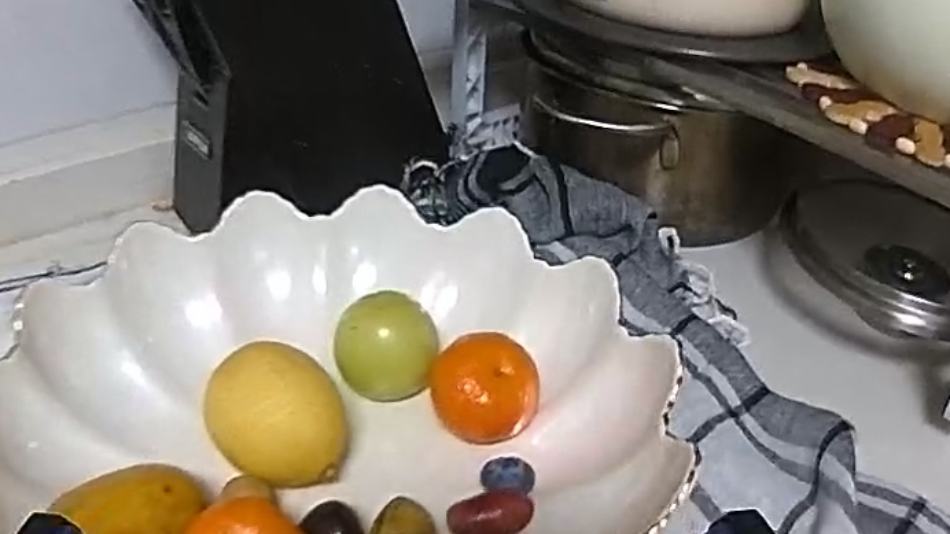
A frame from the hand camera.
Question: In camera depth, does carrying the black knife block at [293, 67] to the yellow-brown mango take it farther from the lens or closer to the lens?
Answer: Closer

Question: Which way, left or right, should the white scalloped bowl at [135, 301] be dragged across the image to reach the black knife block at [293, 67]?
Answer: Right

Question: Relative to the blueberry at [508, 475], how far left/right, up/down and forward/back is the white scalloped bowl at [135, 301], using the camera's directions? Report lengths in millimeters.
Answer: 172 millimetres left, 69 millimetres up and 63 millimetres forward

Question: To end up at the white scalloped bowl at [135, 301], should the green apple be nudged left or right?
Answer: Left

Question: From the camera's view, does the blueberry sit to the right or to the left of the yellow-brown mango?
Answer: Right

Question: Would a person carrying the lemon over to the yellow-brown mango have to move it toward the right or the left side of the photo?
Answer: Left

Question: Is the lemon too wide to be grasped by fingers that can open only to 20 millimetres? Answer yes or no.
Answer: Yes

